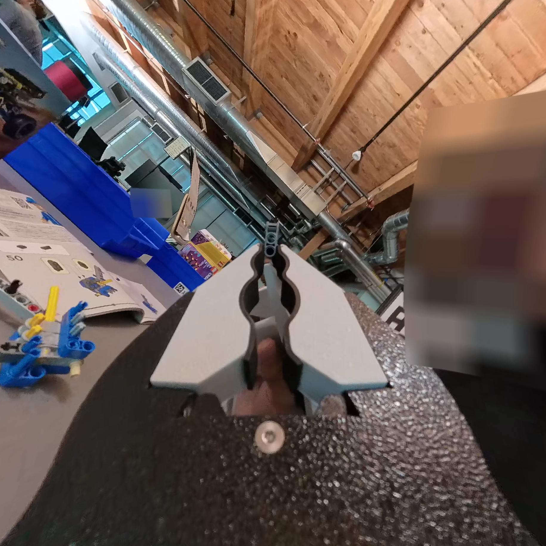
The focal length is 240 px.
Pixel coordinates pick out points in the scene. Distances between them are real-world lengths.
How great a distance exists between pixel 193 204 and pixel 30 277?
1.24m

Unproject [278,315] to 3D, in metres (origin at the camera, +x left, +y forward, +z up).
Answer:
(-0.004, 0.150, -0.027)

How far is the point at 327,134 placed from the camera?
3538 mm

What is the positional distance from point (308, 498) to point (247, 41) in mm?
4032

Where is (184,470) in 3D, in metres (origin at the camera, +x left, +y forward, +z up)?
(0.017, 0.045, -0.037)

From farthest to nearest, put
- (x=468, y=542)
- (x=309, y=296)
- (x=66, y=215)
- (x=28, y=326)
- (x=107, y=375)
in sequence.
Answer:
(x=66, y=215) → (x=28, y=326) → (x=309, y=296) → (x=107, y=375) → (x=468, y=542)

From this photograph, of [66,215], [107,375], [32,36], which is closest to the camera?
[107,375]

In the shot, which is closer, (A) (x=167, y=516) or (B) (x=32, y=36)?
(A) (x=167, y=516)

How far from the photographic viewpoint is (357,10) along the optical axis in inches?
86.45

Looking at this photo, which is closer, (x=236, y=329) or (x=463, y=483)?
(x=463, y=483)

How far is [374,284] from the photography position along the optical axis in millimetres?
3879

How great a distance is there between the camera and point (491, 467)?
0.20 metres

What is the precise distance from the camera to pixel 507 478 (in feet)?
0.61

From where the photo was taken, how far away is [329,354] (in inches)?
2.84

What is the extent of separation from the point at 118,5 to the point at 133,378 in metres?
5.65

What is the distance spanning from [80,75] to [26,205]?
0.36m

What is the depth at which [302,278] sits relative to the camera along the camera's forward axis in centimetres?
10.5

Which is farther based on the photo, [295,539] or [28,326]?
[28,326]

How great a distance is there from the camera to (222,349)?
0.240 ft

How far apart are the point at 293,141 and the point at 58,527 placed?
191.34 inches

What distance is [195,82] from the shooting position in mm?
3426

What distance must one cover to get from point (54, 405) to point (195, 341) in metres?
0.12

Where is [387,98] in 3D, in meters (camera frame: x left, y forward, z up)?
(-1.237, 2.580, 1.876)
